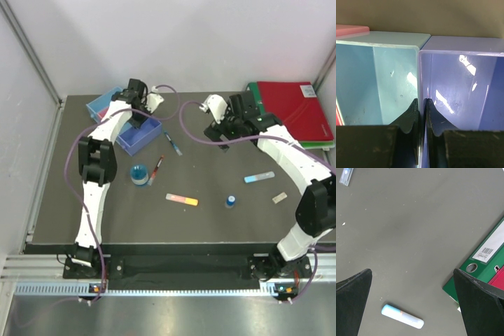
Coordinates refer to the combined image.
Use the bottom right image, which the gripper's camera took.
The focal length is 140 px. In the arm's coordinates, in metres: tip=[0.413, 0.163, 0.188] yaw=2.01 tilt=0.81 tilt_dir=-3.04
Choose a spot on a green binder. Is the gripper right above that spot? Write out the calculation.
Green binder: pixel (492, 255)
Spot straight below the gripper: (388, 253)
Error right in the image ≈ 0.233 m
Error up in the image ≈ -0.005 m
Image right, in the arm's axes = (cos(yaw), sin(yaw)) = (cos(2.01), sin(2.01)) = (-0.425, 0.905)
Image up, in the arm's axes = (-sin(yaw), cos(yaw)) = (-0.905, -0.425)
Move = error right × image right + error up × image up = 0.233 × (-0.425, 0.905) + (-0.005) × (-0.905, -0.425) = (-0.095, 0.213) m
Goal = tip + move = (0.413, 0.163) + (-0.095, 0.213) = (0.318, 0.376) m
Length of the move = √((-0.095)² + 0.213²) = 0.233 m
Lined up (within 0.02 m)? 0.233 ≥ 0.02, so no
